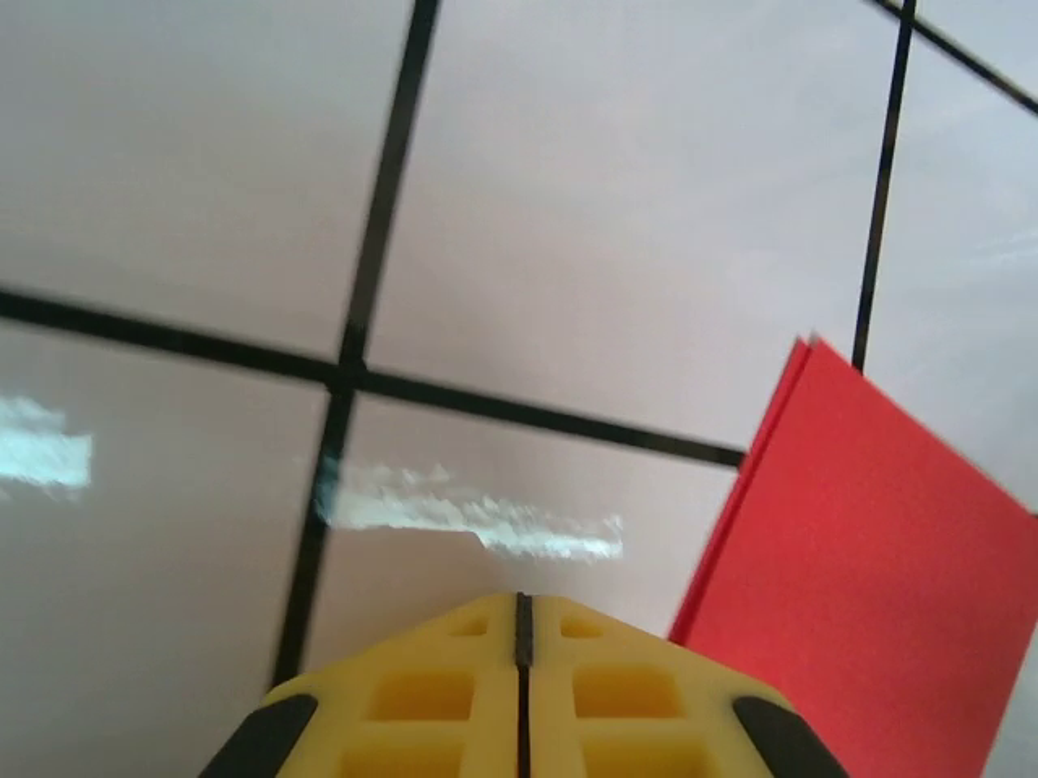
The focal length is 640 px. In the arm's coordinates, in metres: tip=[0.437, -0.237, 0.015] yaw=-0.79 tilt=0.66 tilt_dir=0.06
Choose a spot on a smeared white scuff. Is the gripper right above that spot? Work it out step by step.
Smeared white scuff: pixel (472, 524)
Spot straight below the gripper: (510, 615)
Offset right in the image ~ -0.005 m
Offset up in the image ~ 0.015 m
Image right, in the arm's axes = (cos(yaw), sin(yaw)) = (cos(-0.79), sin(-0.79)) = (0.704, -0.710)
Image up, in the arm's axes = (-sin(yaw), cos(yaw)) = (0.710, 0.704)
Move = offset right * image right + offset up * image up = -0.005 * (0.704, -0.710) + 0.015 * (0.710, 0.704) = (0.007, 0.014) m
New position = tip + move = (0.437, -0.237) + (0.007, 0.014) = (0.444, -0.223) m
Distance to move = sqrt(0.007**2 + 0.014**2) = 0.016 m
Lined up (within 0.02 m)? 0.016 < 0.02, so yes
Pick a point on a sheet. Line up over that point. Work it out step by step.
Sheet: pixel (884, 568)
Spot straight below the gripper: (510, 615)
Offset right in the image ~ 0.088 m
Offset up in the image ~ -0.002 m
Image right, in the arm's axes = (cos(yaw), sin(yaw)) = (cos(-0.79), sin(-0.79)) = (0.704, -0.710)
Image up, in the arm's axes = (-sin(yaw), cos(yaw)) = (0.710, 0.704)
Move = offset right * image right + offset up * image up = 0.088 * (0.704, -0.710) + (-0.002) * (0.710, 0.704) = (0.061, -0.064) m
New position = tip + move = (0.437, -0.237) + (0.061, -0.064) = (0.498, -0.301) m
Distance to move = sqrt(0.061**2 + (-0.064)**2) = 0.088 m
Lined up already (within 0.02 m)? 0.088 >= 0.02, so no
